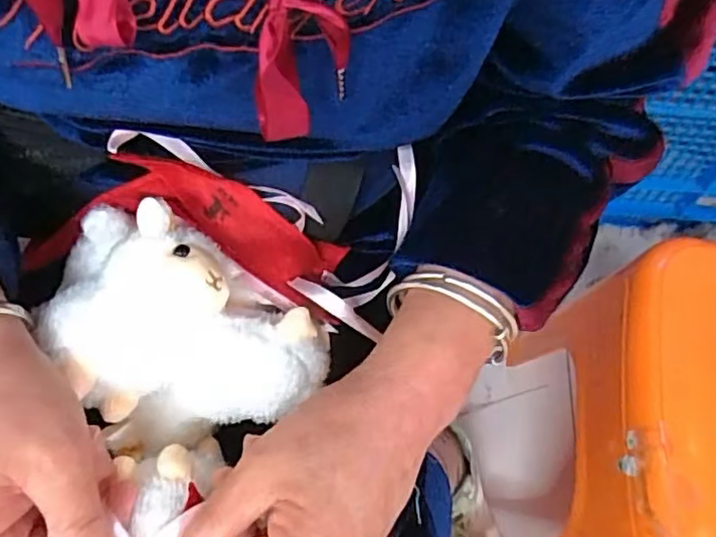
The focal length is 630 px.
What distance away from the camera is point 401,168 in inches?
15.56

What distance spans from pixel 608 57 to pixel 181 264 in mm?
228

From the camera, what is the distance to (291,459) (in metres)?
0.27

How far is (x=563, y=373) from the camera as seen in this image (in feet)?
2.71

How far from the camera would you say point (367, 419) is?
269 mm

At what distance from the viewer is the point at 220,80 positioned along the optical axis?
27.2cm

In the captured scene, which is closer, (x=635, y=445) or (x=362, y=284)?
(x=362, y=284)

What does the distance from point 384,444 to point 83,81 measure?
0.669ft

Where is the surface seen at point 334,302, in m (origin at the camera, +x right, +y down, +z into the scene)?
(-0.014, 0.019, 0.359)

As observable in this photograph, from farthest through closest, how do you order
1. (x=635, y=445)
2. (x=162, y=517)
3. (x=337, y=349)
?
(x=635, y=445) > (x=337, y=349) > (x=162, y=517)

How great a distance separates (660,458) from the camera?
464mm

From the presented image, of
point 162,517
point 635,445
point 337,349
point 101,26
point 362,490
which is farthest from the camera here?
point 635,445

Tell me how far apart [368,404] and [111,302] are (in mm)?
134

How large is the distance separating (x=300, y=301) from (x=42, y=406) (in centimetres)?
14.1

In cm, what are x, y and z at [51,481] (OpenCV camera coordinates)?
(-12.3, 8.5, 25.1)

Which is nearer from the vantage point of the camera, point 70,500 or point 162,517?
point 70,500

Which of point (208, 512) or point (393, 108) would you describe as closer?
point (208, 512)

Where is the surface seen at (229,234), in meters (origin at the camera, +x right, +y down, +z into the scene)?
(-0.073, -0.019, 0.356)

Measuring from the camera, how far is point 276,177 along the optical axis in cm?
36.7

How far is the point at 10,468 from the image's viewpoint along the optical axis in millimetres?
247

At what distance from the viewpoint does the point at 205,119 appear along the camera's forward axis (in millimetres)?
305

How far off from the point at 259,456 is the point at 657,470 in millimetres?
330

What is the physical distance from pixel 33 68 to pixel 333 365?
205 millimetres
